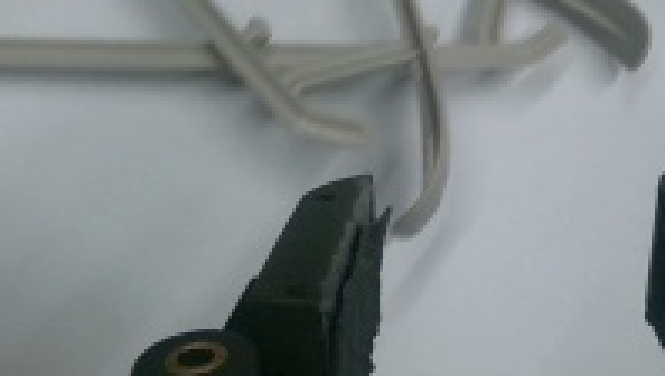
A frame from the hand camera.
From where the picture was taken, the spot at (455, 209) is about 27.8 cm away.
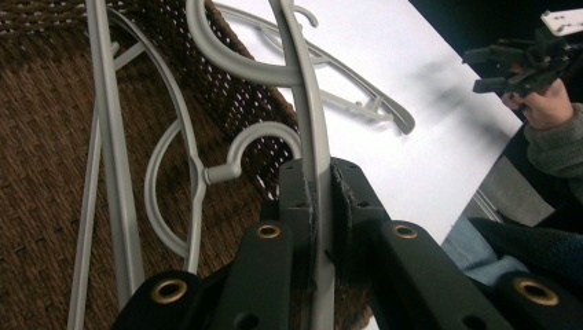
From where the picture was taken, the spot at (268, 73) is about 9.5 cm away.
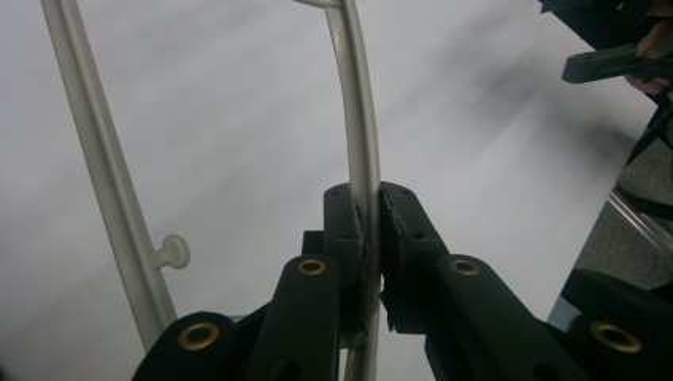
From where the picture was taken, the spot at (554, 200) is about 32.8 cm away.
